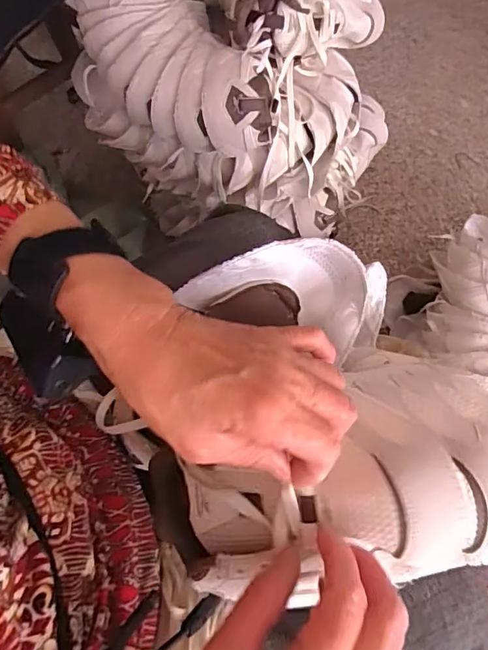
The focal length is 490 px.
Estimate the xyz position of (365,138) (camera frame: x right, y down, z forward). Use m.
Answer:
(0.219, -0.341, 0.819)

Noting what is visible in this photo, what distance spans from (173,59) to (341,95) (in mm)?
246

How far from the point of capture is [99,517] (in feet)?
1.26

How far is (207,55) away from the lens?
21.31 inches

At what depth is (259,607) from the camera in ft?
0.86

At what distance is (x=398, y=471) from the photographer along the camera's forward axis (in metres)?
0.28

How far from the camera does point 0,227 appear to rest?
27.0 cm

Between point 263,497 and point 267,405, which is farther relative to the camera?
point 263,497

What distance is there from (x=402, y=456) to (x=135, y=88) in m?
0.52

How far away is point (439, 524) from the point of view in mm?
269

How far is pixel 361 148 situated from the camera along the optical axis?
836mm

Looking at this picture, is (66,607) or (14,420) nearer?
(66,607)

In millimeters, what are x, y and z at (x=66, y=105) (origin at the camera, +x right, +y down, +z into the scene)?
(-431, -552, 1149)

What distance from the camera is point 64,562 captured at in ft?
1.10

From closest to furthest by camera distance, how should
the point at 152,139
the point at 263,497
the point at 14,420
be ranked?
the point at 263,497 < the point at 14,420 < the point at 152,139

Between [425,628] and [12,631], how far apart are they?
0.26m

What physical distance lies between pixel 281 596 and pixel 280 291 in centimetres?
22.2

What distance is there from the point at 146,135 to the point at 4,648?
22.71 inches

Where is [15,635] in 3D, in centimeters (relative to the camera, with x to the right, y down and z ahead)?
(-11.1, 14.7, 27.3)

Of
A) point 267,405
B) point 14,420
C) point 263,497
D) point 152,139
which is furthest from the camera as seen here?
point 152,139

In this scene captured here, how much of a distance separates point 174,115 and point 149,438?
38.2cm

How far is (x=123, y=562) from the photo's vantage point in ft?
1.21
